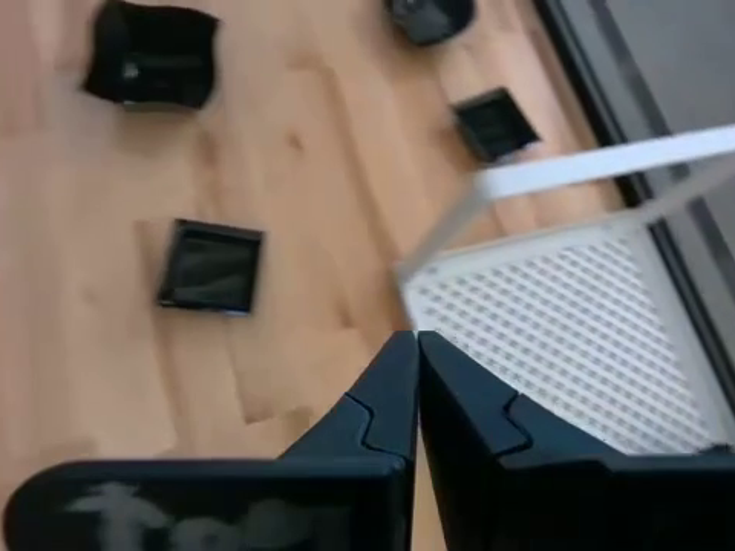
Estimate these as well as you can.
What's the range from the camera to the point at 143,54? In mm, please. approx. 367 mm
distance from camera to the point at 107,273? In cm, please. approx. 33.6 cm
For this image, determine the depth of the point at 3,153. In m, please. approx. 0.346 m
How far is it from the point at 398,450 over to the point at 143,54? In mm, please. approx. 394 mm
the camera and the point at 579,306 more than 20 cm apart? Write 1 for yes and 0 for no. 1
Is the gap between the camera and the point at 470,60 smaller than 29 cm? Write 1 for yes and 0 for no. 0
